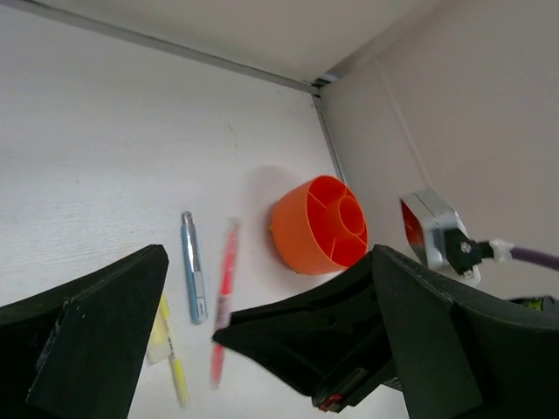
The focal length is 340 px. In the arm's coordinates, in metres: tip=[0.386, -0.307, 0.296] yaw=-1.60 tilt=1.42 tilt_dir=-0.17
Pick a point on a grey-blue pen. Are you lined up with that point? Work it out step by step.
Grey-blue pen: pixel (195, 279)
Spot straight below the gripper: (84, 328)
Error right in the image: about 0.109 m
Error up in the image: about 0.068 m
Image right, in the arm's axes = (cos(yaw), sin(yaw)) = (cos(-1.60), sin(-1.60)) = (-0.029, -1.000)
Image up, in the arm's axes = (-sin(yaw), cos(yaw)) = (1.000, -0.029)
Move = error right * image right + error up * image up = 0.109 * (-0.029, -1.000) + 0.068 * (1.000, -0.029) = (0.065, -0.111) m
Target = tip + move = (0.386, -0.307) + (0.065, -0.111) = (0.451, -0.418) m
Distance to move = sqrt(0.065^2 + (-0.111)^2) = 0.129 m
Lined up (within 0.02 m)? 0.129 >= 0.02, so no
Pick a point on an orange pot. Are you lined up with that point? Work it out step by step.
Orange pot: pixel (319, 224)
Spot straight below the gripper: (84, 328)
Error right in the image: about 0.263 m
Error up in the image: about 0.166 m
Image right, in the arm's axes = (cos(yaw), sin(yaw)) = (cos(-1.60), sin(-1.60)) = (-0.029, -1.000)
Image up, in the arm's axes = (-sin(yaw), cos(yaw)) = (1.000, -0.029)
Move = error right * image right + error up * image up = 0.263 * (-0.029, -1.000) + 0.166 * (1.000, -0.029) = (0.158, -0.268) m
Target = tip + move = (0.386, -0.307) + (0.158, -0.268) = (0.544, -0.575) m
Distance to move = sqrt(0.158^2 + (-0.268)^2) = 0.311 m
Lined up (within 0.02 m)? 0.311 >= 0.02, so no
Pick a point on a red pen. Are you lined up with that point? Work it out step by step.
Red pen: pixel (231, 246)
Spot straight below the gripper: (84, 328)
Error right in the image: about 0.164 m
Error up in the image: about 0.129 m
Image right, in the arm's axes = (cos(yaw), sin(yaw)) = (cos(-1.60), sin(-1.60)) = (-0.029, -1.000)
Image up, in the arm's axes = (-sin(yaw), cos(yaw)) = (1.000, -0.029)
Move = error right * image right + error up * image up = 0.164 * (-0.029, -1.000) + 0.129 * (1.000, -0.029) = (0.124, -0.168) m
Target = tip + move = (0.386, -0.307) + (0.124, -0.168) = (0.510, -0.475) m
Distance to move = sqrt(0.124^2 + (-0.168)^2) = 0.209 m
Lined up (within 0.02 m)? 0.209 >= 0.02, so no
